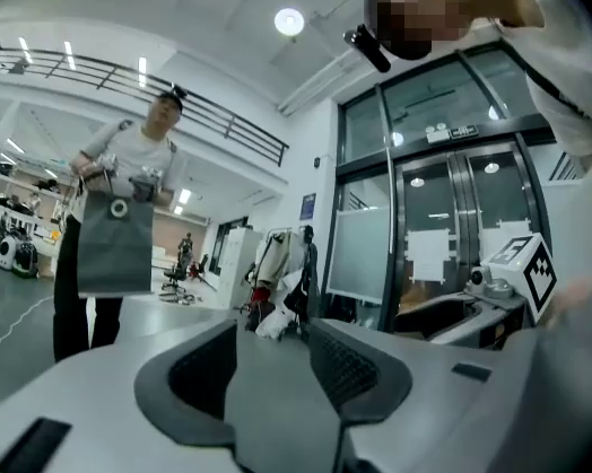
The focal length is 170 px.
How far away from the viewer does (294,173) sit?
3409 mm

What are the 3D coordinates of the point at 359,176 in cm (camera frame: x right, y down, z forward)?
(106.5, -98.5, 269.8)

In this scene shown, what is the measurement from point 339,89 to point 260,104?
185.4 centimetres

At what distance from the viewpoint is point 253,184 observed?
127.27 inches

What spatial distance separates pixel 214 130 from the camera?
2665 millimetres

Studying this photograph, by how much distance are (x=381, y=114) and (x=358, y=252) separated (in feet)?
7.848

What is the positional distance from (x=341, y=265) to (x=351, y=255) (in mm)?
222

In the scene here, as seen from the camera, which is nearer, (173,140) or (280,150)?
(173,140)

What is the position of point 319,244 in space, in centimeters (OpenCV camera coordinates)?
(34.8, 11.8, 256.1)

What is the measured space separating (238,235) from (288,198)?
1316mm

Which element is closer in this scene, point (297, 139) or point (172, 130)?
point (172, 130)

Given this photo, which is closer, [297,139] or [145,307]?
[145,307]

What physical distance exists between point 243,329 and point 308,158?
312.9 cm

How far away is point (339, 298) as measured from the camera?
8.718 ft

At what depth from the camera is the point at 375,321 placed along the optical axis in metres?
2.006

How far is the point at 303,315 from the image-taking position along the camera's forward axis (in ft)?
6.782

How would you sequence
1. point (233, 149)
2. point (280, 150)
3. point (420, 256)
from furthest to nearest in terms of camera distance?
point (280, 150) > point (233, 149) > point (420, 256)

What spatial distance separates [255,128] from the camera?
3262 mm

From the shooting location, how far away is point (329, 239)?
271.7cm

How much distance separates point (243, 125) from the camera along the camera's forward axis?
3.110 meters

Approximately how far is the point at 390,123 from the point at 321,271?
273.8 cm

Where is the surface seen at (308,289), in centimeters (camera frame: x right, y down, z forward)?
(17.1, 67.5, 212.5)

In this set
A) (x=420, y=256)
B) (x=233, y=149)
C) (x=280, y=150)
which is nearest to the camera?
(x=420, y=256)
